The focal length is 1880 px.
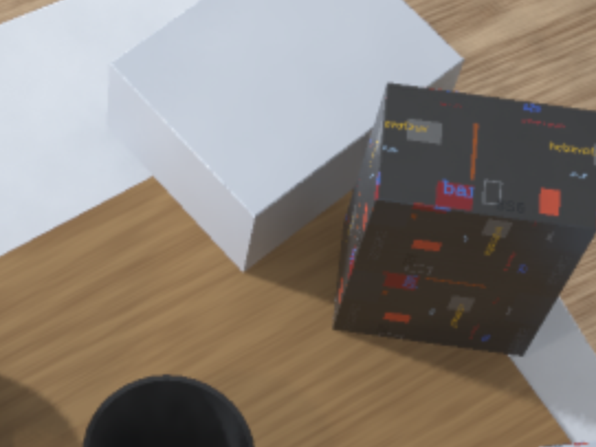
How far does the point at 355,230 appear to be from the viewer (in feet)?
3.24

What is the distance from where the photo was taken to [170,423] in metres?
0.96

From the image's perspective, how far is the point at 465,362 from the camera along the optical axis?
1.04m

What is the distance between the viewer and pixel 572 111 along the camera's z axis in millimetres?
934

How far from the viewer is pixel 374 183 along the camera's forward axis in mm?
917

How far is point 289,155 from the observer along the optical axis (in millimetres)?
1009

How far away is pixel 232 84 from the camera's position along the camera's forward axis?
1.02 meters
